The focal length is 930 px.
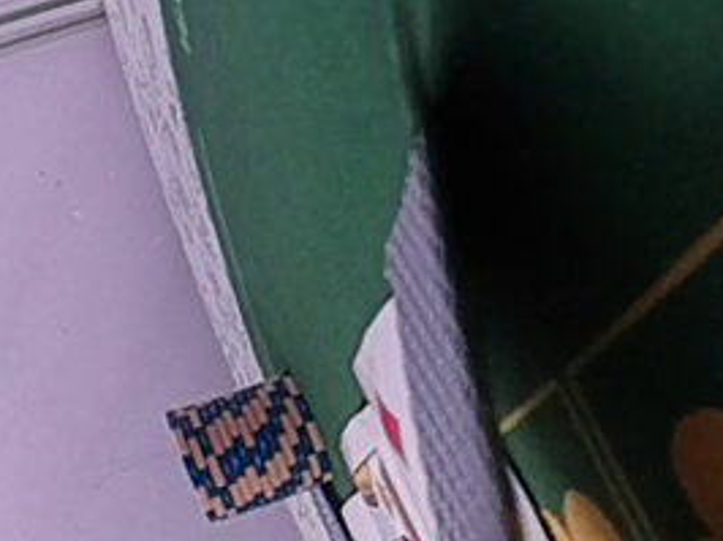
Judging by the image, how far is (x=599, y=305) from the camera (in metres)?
0.086

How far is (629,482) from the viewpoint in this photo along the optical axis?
0.307 ft

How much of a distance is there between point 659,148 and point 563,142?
0.014 meters

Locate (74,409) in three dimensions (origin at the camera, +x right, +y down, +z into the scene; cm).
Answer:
(-20.6, 10.1, 64.2)

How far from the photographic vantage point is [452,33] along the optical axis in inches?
3.79

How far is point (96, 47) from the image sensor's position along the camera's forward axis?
0.708 metres

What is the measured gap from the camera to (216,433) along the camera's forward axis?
0.949 feet

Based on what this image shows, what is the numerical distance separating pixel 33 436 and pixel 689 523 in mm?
616

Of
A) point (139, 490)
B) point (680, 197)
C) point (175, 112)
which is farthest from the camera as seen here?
point (139, 490)

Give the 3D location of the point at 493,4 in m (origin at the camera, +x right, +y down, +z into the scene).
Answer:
(0.012, -0.025, 0.085)

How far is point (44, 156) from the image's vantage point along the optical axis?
68.0 cm

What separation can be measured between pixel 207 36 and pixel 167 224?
459mm

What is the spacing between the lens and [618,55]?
6.8cm

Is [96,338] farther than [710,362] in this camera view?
Yes

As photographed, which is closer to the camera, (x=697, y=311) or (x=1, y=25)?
(x=697, y=311)

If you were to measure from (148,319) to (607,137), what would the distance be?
618mm

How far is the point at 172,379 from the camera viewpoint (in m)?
0.657

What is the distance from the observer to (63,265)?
0.664m

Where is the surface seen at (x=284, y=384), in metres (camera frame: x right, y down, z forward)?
(-0.026, 0.037, 0.302)

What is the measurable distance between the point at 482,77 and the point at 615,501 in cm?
4.9

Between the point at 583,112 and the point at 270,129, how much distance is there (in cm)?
13.3

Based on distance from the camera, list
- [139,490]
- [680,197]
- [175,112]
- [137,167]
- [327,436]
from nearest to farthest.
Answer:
[680,197], [327,436], [175,112], [139,490], [137,167]

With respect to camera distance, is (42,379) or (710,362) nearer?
(710,362)
